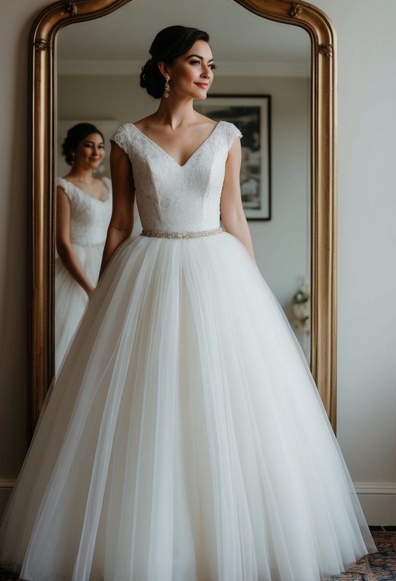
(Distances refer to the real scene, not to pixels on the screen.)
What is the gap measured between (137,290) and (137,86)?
2.84ft

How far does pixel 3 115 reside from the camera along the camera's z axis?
2591 millimetres

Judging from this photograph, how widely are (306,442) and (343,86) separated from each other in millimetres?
1353

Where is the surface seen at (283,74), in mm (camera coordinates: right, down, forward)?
(326, -828, 2570)

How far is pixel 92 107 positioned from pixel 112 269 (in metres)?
0.70

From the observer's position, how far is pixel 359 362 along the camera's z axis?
2.66 m

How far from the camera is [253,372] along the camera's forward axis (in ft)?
6.84

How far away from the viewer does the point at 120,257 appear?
7.50ft

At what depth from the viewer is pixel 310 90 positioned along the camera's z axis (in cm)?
257

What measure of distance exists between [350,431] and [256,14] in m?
1.65

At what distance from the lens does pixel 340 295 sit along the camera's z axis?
8.68 feet

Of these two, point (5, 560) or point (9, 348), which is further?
point (9, 348)

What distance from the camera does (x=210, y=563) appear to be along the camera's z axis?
6.46 ft

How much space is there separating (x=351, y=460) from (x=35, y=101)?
73.2 inches

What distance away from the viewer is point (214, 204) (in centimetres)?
235

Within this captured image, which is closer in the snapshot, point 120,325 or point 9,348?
point 120,325

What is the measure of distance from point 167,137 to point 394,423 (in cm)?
142

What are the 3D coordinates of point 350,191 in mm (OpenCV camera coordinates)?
(591, -384, 2615)

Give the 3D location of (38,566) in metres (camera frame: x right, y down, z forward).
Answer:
(-0.47, 0.82, 2.01)

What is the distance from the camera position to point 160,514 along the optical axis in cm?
190
